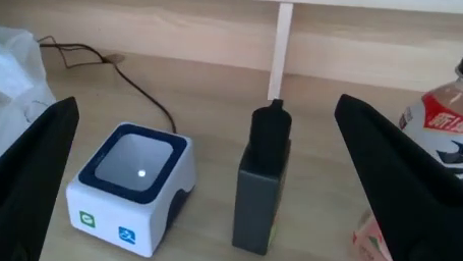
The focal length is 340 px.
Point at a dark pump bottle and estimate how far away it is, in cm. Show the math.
Location: (262, 191)
Edge pixels: (238, 171), (284, 179)
Apparent size = sqrt((284 - 238)**2 + (179 - 171)**2) = 47 px
Physical size ~ 3.6 cm
Distance = focal length * physical size / apparent size = 340 * 3.6 / 47 = 26.0 cm
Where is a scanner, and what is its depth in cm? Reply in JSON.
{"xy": [131, 187], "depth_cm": 31.8}
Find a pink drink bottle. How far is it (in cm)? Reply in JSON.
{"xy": [461, 141], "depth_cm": 19.6}
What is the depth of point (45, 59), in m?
0.713
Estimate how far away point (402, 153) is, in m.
0.093
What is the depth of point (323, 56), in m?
0.577
